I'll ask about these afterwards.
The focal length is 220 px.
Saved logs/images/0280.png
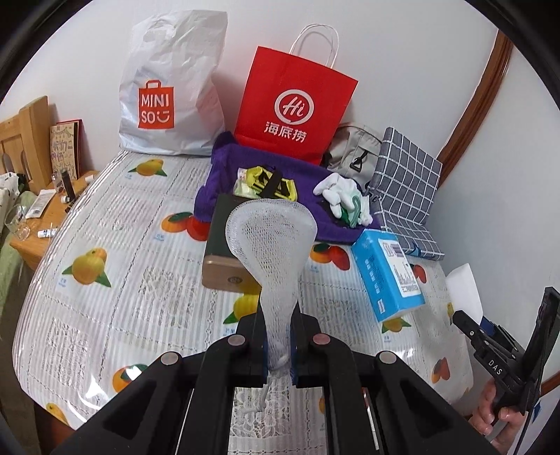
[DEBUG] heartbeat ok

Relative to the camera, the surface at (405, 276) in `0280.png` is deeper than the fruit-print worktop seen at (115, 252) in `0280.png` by 0.073 m.
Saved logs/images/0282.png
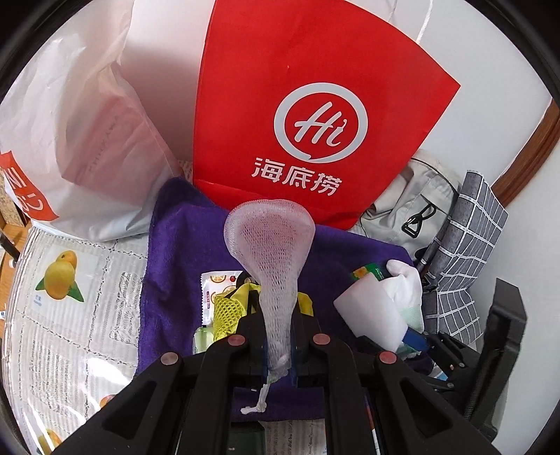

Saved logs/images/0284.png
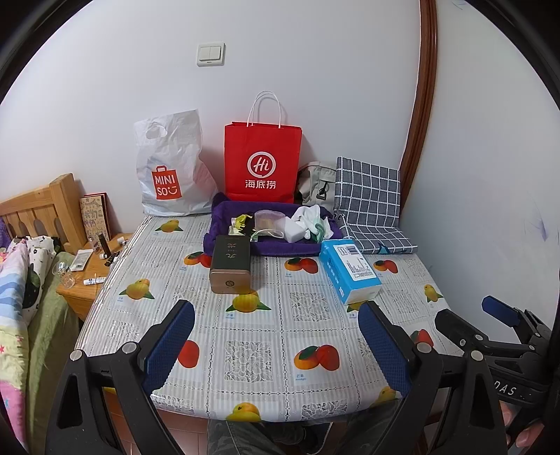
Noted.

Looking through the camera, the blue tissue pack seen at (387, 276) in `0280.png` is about 0.304 m away.
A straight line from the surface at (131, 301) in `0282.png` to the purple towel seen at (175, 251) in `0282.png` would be 0.075 m long.
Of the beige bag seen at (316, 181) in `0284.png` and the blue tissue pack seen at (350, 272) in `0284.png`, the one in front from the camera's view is the blue tissue pack.
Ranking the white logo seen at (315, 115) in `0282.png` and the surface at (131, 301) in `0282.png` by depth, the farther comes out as the surface at (131, 301) in `0282.png`.
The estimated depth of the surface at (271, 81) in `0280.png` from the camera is 0.352 m.
